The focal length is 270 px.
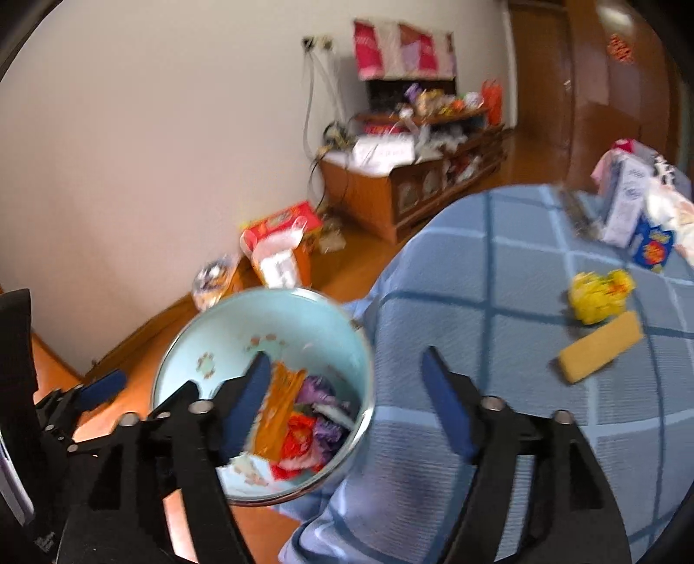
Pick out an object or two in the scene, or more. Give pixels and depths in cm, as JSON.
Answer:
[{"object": "bowl", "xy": [208, 330], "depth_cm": 28.0}, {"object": "blue checked cloth", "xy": [499, 269], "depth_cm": 23.5}]

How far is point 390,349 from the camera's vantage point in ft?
0.648

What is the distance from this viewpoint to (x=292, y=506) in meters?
0.286

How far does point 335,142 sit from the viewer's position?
48.94 inches

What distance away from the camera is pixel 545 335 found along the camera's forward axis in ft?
0.578

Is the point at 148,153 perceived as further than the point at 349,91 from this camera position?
No

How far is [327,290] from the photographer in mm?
1144

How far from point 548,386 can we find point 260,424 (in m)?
0.292

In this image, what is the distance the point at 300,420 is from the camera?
290 millimetres

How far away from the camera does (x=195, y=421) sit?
0.064 meters

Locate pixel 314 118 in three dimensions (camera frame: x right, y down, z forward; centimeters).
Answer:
(-14.6, -85.2, 117.9)

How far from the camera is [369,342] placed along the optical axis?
220mm

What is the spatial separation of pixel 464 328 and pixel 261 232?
1.039m

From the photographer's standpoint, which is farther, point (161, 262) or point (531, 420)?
point (161, 262)

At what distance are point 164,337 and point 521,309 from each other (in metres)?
1.370

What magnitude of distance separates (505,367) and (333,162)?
124.3 centimetres

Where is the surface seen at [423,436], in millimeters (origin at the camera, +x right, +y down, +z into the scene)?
(50, 94, 143)

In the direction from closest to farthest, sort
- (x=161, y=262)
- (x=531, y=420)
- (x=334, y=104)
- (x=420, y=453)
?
1. (x=531, y=420)
2. (x=420, y=453)
3. (x=161, y=262)
4. (x=334, y=104)
